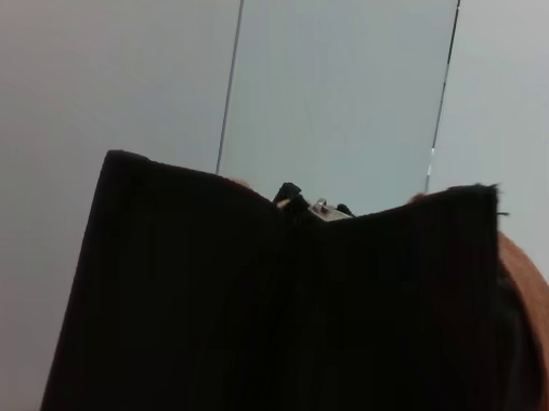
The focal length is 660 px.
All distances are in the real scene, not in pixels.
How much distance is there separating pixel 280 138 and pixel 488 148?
323 mm

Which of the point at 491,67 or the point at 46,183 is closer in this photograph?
the point at 46,183

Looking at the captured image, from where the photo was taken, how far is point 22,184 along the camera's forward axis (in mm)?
463

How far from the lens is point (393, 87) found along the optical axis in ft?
2.619

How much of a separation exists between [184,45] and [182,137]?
7.7 cm

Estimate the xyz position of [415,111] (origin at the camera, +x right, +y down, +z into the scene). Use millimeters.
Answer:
(177, -119, 841)

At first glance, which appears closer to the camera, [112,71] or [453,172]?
[112,71]

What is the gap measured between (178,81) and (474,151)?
457mm

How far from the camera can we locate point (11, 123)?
0.449 meters

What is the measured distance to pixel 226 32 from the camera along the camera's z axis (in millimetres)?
574

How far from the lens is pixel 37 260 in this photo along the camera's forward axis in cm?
48.2

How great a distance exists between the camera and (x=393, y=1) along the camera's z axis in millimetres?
769

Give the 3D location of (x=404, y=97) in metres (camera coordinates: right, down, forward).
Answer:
(0.159, -0.133, 0.818)

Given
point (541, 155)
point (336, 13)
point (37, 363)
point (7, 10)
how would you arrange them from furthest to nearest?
point (541, 155)
point (336, 13)
point (37, 363)
point (7, 10)

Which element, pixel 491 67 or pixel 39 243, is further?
pixel 491 67

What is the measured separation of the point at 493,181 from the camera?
840mm

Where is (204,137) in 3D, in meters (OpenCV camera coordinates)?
(-0.062, -0.060, 0.579)

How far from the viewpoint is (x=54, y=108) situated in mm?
469

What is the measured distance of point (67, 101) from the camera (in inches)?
18.68

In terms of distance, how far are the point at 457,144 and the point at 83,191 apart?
531mm

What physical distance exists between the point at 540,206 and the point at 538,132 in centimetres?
9.0

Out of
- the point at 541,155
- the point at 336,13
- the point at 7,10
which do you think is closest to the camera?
the point at 7,10

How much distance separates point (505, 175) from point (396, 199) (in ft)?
0.439
